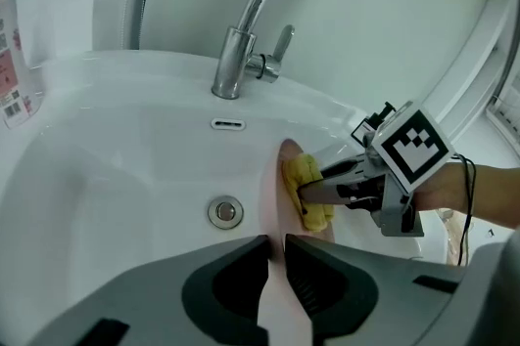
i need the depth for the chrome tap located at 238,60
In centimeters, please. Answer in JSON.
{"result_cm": 18.7}
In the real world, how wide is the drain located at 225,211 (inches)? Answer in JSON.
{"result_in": 2.4}
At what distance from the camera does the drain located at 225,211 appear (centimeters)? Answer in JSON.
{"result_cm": 25.1}
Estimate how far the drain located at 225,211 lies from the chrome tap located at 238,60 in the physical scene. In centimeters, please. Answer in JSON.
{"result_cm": 24.9}
